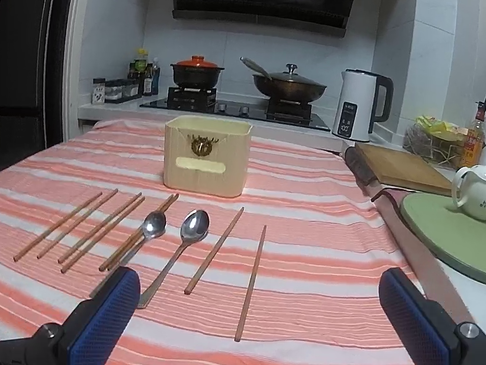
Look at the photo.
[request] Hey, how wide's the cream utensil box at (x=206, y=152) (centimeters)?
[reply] 16.1
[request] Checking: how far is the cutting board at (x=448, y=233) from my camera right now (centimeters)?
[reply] 35.5
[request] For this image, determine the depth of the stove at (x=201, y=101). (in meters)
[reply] 1.195
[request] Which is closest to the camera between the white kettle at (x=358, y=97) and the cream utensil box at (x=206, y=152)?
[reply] cream utensil box
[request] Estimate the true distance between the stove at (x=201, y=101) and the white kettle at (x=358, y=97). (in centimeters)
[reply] 65.1
